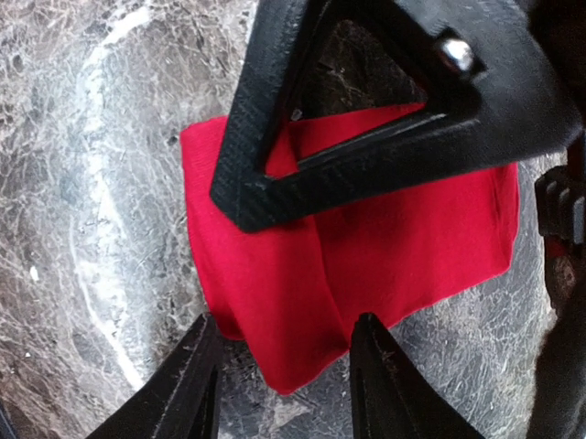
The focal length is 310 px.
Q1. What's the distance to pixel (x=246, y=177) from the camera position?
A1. about 7.1 centimeters

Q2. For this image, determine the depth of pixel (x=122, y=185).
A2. about 8.9 centimeters

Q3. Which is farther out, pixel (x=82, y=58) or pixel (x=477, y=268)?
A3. pixel (x=477, y=268)

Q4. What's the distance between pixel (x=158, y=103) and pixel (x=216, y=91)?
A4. about 1.9 centimeters

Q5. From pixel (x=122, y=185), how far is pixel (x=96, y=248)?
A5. about 2.2 centimeters

